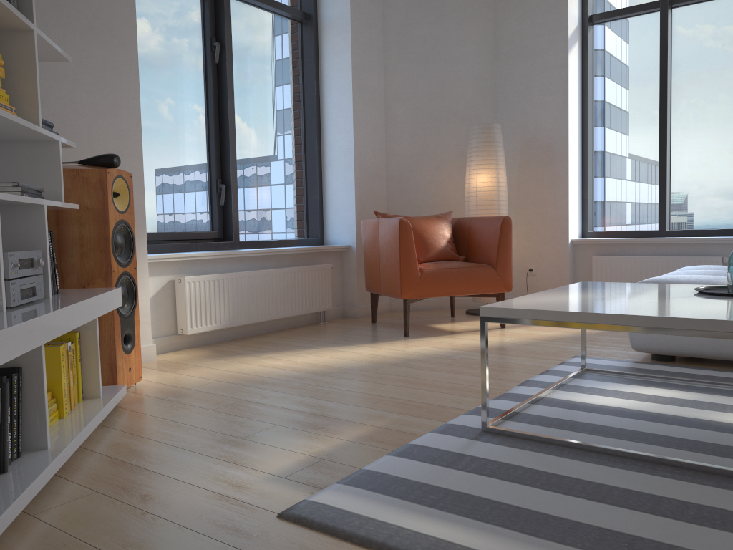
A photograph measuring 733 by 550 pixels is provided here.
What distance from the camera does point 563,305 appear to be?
2133 millimetres

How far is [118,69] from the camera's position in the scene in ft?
11.2

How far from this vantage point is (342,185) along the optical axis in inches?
205

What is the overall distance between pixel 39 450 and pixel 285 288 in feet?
8.96

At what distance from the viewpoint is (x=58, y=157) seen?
242 centimetres

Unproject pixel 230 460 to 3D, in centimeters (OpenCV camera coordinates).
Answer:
(-43, 58, 200)

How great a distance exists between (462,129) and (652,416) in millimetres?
3712

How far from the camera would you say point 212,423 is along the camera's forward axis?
2.40m

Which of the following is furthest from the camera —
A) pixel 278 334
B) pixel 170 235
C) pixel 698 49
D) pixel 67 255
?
pixel 698 49

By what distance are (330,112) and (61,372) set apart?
352cm

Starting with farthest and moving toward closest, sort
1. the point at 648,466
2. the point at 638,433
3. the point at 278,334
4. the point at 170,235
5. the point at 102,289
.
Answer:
the point at 278,334, the point at 170,235, the point at 102,289, the point at 638,433, the point at 648,466

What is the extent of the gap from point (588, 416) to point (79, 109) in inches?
111

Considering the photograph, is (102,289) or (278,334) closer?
(102,289)

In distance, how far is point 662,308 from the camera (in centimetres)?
200

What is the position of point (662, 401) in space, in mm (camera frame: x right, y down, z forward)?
(1167, 498, 2502)

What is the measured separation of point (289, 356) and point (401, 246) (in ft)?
3.47

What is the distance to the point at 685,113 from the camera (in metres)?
5.12

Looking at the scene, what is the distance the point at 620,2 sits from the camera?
535 cm

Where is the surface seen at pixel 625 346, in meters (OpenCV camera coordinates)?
(1.52, 0.42, 3.73)

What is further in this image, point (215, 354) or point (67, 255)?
point (215, 354)

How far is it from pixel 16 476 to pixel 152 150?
2834 mm

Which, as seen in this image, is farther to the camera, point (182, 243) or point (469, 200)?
point (469, 200)

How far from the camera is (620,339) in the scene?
394cm
